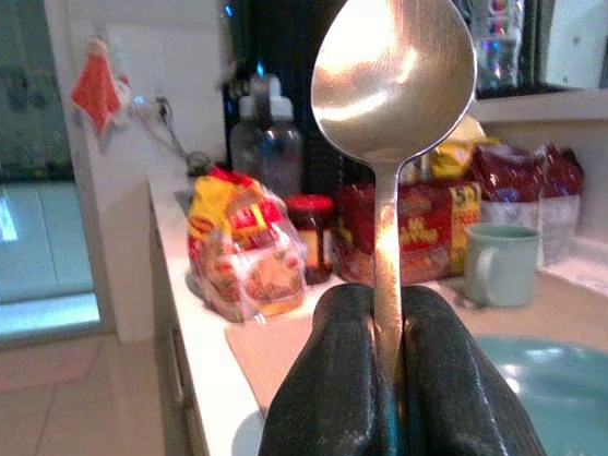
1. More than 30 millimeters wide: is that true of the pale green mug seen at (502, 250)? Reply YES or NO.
YES.
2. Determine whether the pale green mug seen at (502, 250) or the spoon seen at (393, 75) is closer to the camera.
The spoon.
